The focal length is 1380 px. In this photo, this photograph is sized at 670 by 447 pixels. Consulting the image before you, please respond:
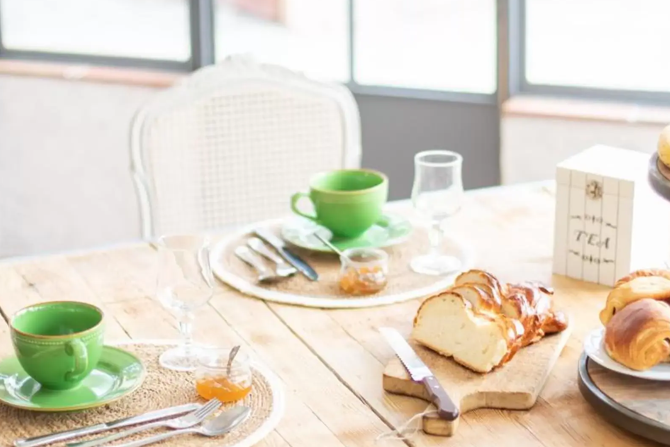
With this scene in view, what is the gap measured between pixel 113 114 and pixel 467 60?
3.44 feet

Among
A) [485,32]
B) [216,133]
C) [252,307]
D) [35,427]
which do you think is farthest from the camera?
[485,32]

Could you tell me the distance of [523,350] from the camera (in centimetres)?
173

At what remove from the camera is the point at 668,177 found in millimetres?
1501

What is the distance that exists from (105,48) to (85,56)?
6cm

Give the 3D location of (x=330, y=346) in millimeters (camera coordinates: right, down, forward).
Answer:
(-6, 160, 1797)

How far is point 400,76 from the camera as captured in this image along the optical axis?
377 cm

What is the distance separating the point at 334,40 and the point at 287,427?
2.37 m

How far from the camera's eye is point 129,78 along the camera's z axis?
3.91m

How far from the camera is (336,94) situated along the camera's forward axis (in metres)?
2.66

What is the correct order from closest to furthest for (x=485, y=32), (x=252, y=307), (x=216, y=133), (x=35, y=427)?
1. (x=35, y=427)
2. (x=252, y=307)
3. (x=216, y=133)
4. (x=485, y=32)

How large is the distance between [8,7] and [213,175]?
5.70 feet

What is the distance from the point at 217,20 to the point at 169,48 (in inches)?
7.3

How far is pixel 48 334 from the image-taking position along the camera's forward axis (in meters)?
1.66

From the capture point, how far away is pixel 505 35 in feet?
11.6

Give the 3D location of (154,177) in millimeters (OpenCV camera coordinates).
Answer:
(-341, -87, 2613)

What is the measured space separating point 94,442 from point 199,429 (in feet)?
0.38

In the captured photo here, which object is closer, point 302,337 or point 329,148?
point 302,337

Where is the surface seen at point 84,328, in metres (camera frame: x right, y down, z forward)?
(-0.30, 0.13, 1.66)

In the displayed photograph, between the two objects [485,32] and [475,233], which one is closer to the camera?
[475,233]

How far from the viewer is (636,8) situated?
3431mm

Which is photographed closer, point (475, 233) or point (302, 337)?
point (302, 337)

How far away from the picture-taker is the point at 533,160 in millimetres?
3516
